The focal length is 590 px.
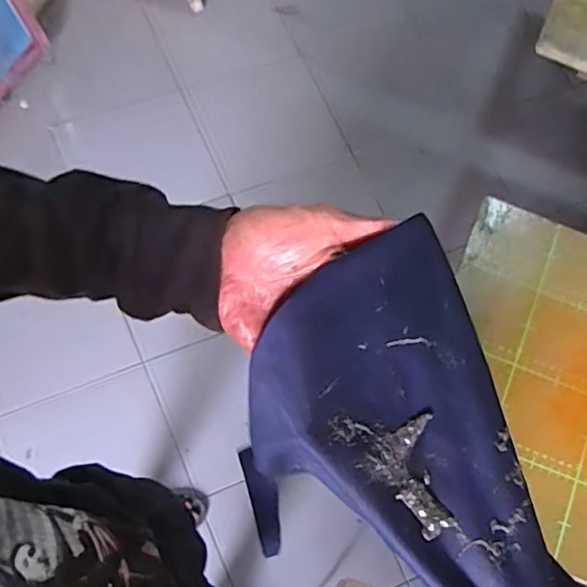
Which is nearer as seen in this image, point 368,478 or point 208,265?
point 368,478

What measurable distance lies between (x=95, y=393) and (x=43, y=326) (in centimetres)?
19.7

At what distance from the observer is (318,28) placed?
2.091 meters

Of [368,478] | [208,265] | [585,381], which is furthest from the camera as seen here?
[585,381]

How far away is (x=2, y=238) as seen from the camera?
36.3cm

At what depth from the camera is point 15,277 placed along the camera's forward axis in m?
0.394

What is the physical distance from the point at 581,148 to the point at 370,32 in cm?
76.5

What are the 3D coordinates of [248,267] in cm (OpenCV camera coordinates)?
(-2.4, -1.1, 36.5)

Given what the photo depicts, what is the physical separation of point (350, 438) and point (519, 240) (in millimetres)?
479

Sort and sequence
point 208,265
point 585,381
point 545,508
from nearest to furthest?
point 208,265 < point 545,508 < point 585,381

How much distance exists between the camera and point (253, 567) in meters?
1.382

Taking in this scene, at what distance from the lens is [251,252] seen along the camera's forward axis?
0.361 m

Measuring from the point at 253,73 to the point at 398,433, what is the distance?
6.123ft

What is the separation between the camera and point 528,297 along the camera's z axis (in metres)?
0.677

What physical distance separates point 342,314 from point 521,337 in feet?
1.298

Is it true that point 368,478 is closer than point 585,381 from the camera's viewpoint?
Yes

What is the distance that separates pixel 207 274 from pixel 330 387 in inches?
4.03

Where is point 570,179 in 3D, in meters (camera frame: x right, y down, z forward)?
(0.840, -0.325, 1.803)

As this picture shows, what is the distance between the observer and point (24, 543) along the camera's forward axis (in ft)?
1.141

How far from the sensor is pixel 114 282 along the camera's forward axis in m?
0.381

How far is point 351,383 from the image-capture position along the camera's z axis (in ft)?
1.090

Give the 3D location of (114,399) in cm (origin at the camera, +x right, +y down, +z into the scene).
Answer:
(-44.1, 28.0, 151.9)
